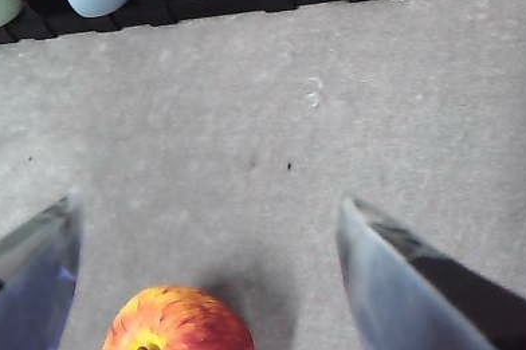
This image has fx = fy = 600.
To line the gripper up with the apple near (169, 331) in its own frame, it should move 1.9 cm to the left and 13.3 cm down.
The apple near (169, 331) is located 17.1 cm from the end effector's fingertips.
